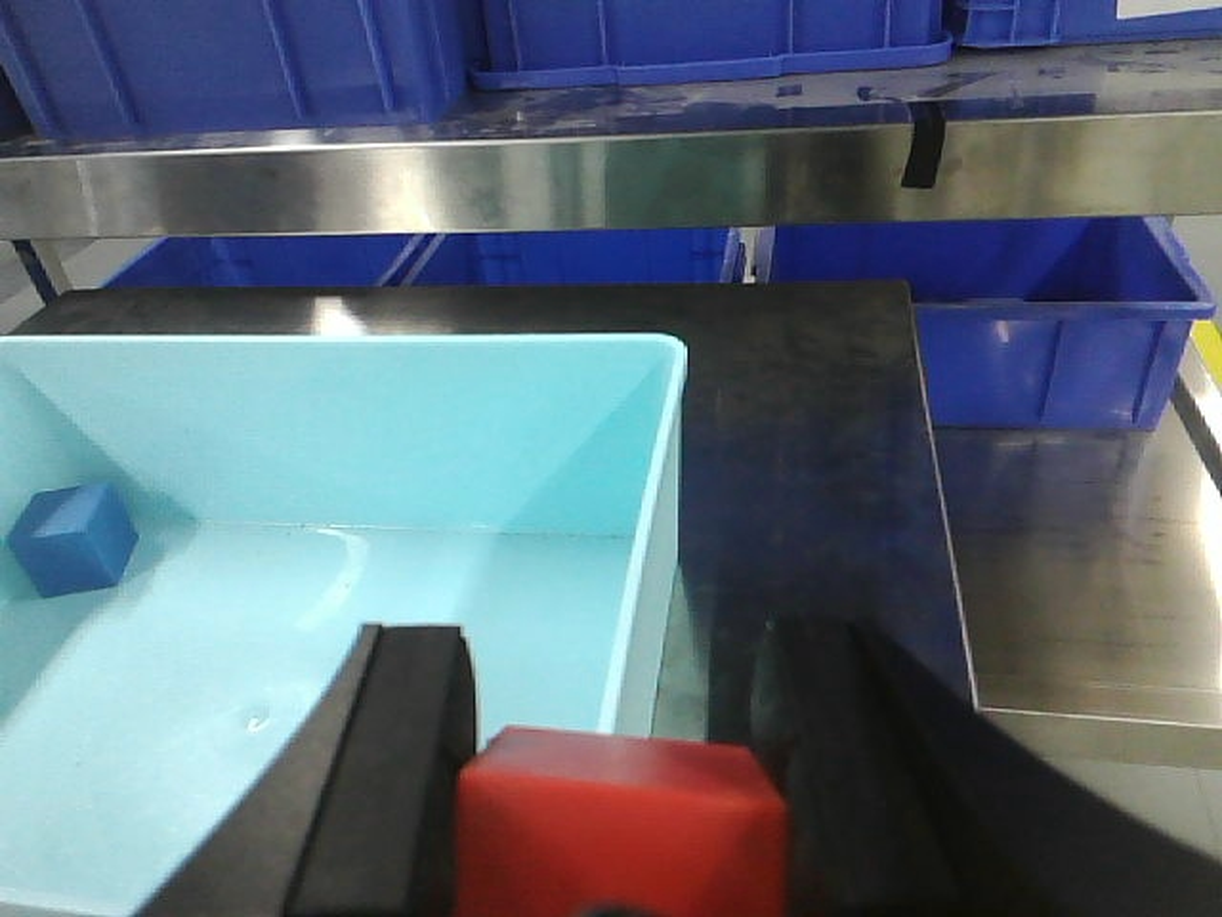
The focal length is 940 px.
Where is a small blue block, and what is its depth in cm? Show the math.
Position in the image: (73, 535)
Edge pixels: (64, 490), (81, 592)
Span in the image = √((81 − 64)² + (592 − 490)²) = 103 px
True span ≈ 4.7 cm
Distance from the camera = focal length × true span / span in the image = 940 × 4.7 / 103 = 42.9 cm
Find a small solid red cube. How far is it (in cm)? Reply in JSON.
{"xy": [575, 820], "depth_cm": 9.3}
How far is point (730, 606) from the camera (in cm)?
39.2
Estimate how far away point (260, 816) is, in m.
0.079
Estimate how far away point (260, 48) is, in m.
0.638
